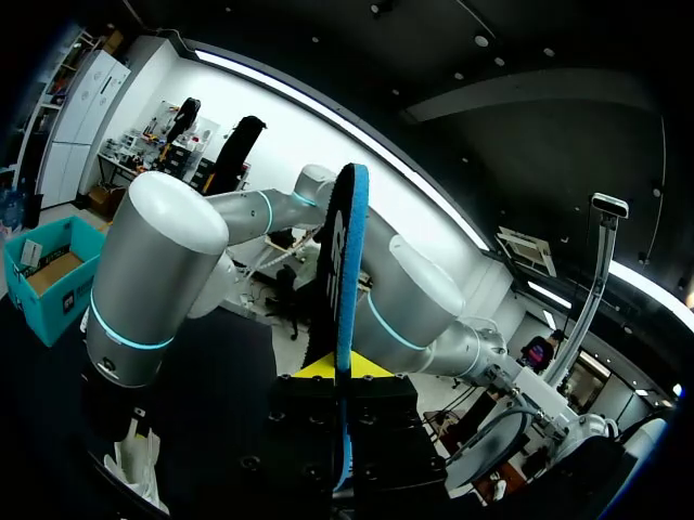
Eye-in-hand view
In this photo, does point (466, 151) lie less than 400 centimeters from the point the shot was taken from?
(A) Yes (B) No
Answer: A
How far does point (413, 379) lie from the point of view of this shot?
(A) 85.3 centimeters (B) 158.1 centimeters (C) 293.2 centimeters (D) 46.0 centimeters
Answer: C
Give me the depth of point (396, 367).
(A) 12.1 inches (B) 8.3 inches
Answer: A
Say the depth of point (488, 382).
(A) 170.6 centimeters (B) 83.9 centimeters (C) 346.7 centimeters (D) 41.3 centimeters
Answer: D
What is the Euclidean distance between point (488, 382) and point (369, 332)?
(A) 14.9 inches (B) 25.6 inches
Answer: A
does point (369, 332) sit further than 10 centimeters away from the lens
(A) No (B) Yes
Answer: B
